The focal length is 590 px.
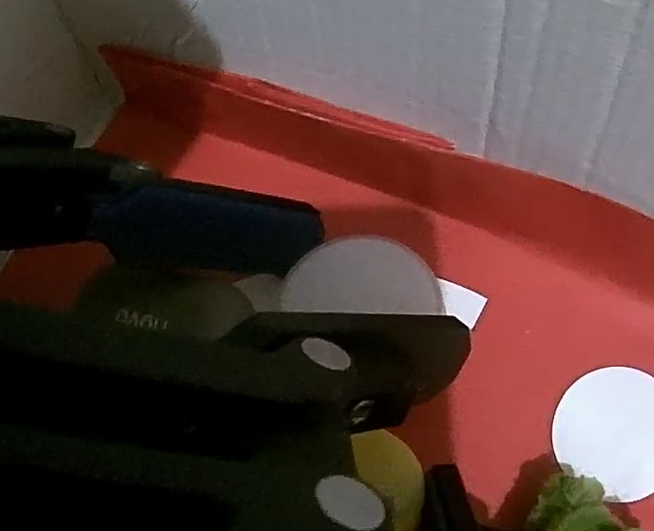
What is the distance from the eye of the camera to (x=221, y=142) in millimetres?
183

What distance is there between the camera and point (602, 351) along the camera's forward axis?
0.13 m

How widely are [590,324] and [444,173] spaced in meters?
0.05

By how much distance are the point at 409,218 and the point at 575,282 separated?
4.8 cm

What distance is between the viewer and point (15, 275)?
0.588ft

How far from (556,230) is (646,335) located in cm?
3.6

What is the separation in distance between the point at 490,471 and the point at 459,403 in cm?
1.8

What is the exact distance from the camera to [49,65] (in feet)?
0.58

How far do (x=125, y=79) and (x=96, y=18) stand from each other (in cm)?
2.6

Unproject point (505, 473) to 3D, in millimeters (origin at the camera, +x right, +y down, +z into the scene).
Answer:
(41, 47, 122)

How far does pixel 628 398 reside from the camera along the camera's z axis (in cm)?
12.4

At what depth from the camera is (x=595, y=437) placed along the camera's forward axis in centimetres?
12.2

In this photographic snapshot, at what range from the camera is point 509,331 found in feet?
0.45

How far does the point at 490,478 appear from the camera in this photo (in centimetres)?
12.2

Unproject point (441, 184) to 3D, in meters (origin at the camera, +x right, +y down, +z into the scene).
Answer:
(0.029, -0.021, 0.149)

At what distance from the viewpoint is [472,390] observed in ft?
0.44

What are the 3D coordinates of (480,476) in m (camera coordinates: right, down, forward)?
(0.035, 0.047, 0.123)

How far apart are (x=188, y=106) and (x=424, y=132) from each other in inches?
3.16
